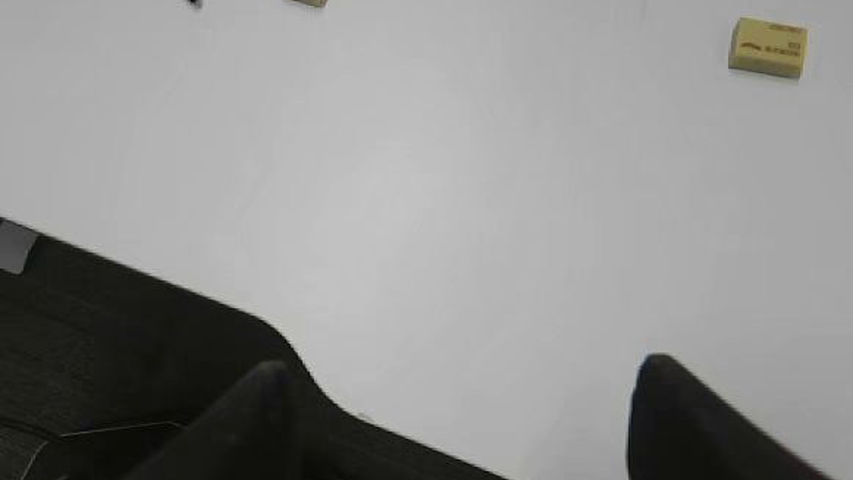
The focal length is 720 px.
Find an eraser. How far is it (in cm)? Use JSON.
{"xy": [765, 47], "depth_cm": 33.8}
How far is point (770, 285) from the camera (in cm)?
31.7
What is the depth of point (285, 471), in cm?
11.2
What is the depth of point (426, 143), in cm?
34.0
